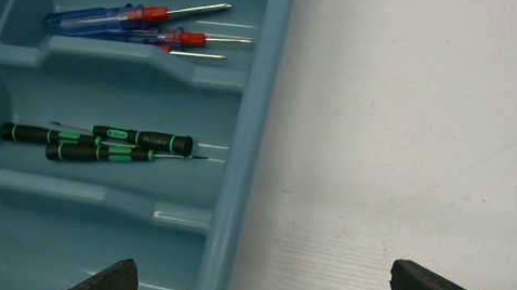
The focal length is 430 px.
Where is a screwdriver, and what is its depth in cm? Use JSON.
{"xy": [78, 23], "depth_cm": 39.9}
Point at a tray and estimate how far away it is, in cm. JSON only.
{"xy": [15, 226], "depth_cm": 36.3}
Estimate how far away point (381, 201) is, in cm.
35.3
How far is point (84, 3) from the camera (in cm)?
43.1
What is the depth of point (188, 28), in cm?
41.2
